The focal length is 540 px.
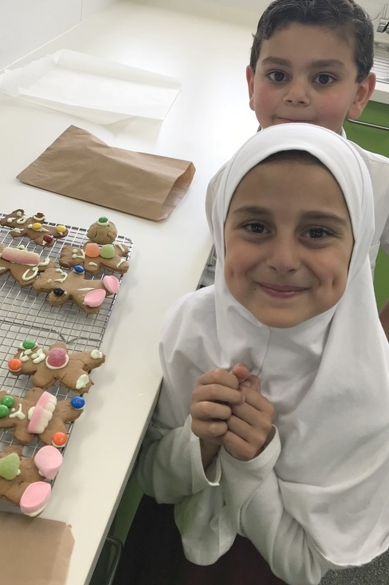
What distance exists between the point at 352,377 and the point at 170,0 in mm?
2220

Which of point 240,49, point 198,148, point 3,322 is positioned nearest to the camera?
point 3,322

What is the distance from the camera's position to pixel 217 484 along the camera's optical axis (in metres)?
0.69

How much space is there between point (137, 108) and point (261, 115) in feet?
1.63

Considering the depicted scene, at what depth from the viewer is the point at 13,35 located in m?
1.46

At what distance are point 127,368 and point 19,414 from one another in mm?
167

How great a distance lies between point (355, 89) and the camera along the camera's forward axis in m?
1.02

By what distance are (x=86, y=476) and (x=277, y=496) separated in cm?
27

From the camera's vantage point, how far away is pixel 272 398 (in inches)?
28.4

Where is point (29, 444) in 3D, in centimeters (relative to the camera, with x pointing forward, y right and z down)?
(62, -19, 17)

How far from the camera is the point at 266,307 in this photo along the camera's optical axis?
2.14 feet

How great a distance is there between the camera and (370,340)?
697 mm

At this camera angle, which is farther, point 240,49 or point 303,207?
point 240,49

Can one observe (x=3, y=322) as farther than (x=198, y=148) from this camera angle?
No

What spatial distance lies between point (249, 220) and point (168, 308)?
247 millimetres

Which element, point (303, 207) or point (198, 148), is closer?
point (303, 207)

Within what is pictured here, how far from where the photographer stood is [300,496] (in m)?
0.70

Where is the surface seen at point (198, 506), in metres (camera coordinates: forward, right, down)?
(0.74, 0.00, 0.29)

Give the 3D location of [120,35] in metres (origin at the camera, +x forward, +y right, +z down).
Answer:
(1.90, -0.26, -0.92)

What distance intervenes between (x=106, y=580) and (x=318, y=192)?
0.70m

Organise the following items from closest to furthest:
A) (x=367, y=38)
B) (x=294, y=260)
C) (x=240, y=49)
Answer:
(x=294, y=260) → (x=367, y=38) → (x=240, y=49)

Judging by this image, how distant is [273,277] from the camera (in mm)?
636

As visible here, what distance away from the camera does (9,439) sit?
62 cm
